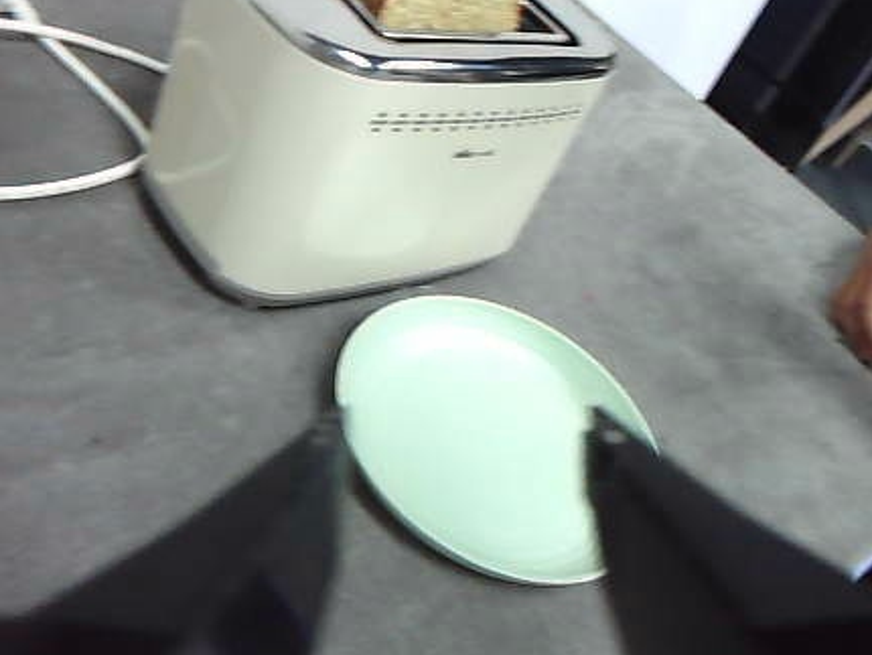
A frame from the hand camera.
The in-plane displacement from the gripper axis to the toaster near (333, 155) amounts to 7 cm left and 4 cm down.
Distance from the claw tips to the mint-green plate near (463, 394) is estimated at 41 cm.
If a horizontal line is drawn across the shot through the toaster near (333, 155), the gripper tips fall below it.
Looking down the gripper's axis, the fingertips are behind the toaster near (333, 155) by 34 cm.
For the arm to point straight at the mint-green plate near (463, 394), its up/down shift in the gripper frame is 20 cm down.
